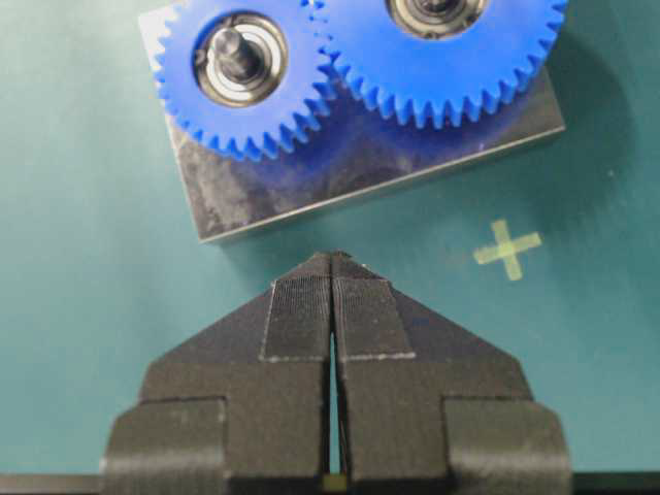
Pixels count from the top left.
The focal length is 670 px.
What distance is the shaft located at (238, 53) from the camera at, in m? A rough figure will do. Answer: 0.21 meters
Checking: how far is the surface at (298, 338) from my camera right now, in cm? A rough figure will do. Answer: 10 centimeters
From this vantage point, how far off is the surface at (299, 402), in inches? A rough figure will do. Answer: 3 inches
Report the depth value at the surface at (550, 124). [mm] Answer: 247 millimeters
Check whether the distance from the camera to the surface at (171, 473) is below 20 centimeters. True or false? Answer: true
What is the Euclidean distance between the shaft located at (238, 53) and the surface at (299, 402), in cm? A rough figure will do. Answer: 15 centimeters
